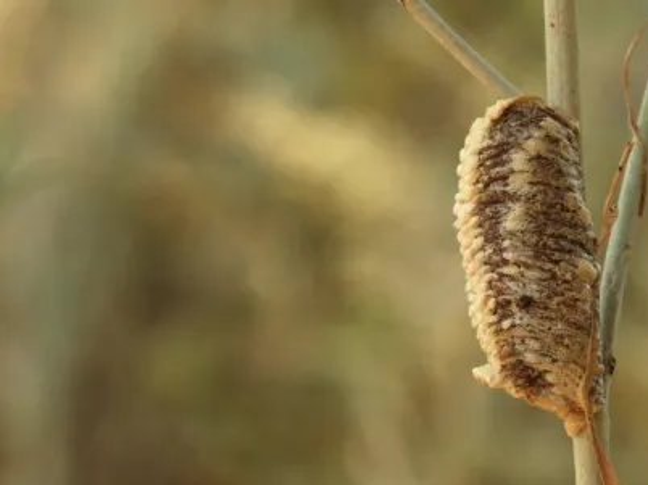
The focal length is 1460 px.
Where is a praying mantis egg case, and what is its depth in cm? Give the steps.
Location: (529, 257)
Edge pixels: (510, 99), (568, 431)
Size in pixels = sqrt((568 - 510)^2 + (431 - 99)^2) = 337 px
Physical size: about 2.9 cm
Distance from the camera = focal length * physical size / size in pixels = 1460 * 2.9 / 337 = 12.6 cm
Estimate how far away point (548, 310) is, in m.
0.124
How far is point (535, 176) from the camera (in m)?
0.125
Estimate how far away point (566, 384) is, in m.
0.126
